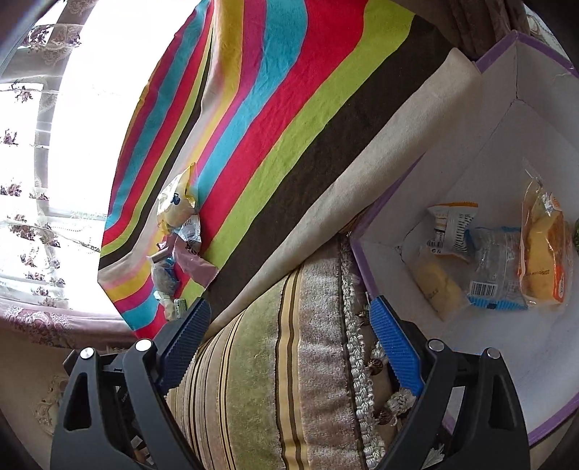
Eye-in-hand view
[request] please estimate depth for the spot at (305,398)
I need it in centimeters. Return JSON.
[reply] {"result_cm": 10.4}
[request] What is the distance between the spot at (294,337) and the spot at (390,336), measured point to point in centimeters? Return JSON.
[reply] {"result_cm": 7.0}
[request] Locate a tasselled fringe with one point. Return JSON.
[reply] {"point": [354, 326]}
